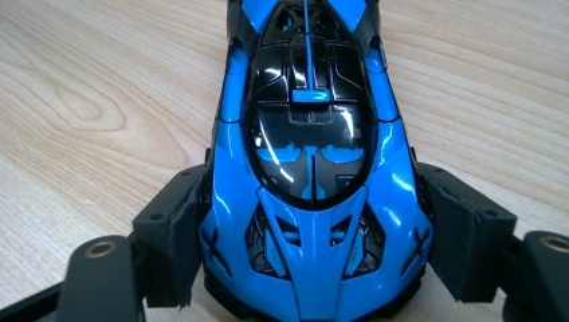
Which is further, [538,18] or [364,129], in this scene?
[538,18]

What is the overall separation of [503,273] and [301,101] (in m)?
0.060

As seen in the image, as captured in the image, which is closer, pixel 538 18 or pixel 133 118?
pixel 133 118

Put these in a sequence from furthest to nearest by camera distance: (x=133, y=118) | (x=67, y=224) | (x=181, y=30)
1. (x=181, y=30)
2. (x=133, y=118)
3. (x=67, y=224)

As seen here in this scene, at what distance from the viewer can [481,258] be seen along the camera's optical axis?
61 millimetres

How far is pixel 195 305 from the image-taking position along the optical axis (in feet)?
0.281

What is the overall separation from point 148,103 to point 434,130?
12.9 centimetres

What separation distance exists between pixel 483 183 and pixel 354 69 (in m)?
0.073

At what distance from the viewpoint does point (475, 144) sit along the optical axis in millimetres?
122

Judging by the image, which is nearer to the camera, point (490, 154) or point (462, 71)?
point (490, 154)

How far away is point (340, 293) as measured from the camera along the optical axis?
0.201 ft

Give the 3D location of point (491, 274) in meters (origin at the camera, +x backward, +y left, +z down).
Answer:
(-0.062, -0.045, 0.024)

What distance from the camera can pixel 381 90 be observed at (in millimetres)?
85

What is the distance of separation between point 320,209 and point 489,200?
38 millimetres

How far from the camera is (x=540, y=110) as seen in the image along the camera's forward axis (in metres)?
0.131

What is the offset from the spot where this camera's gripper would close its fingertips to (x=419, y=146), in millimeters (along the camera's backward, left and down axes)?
(-9, -48, -12)

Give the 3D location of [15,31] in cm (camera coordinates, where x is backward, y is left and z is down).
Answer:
(-16.2, 14.9, -7.2)

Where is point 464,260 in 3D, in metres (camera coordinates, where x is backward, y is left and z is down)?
(-0.063, -0.039, 0.022)

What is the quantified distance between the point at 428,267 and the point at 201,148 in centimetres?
9.4

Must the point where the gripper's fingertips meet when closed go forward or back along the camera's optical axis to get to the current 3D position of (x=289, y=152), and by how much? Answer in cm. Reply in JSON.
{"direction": "back", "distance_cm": 3.6}

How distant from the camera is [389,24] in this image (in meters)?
0.163

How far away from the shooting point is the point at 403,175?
0.074m

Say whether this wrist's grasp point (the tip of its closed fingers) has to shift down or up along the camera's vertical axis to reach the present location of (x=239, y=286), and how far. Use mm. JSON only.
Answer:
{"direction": "down", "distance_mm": 21}

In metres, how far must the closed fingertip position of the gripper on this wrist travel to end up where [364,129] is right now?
0.039

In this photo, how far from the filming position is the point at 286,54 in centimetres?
8.5

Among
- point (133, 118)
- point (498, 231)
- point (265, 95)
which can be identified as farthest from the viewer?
point (133, 118)

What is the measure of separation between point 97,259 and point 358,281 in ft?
0.170
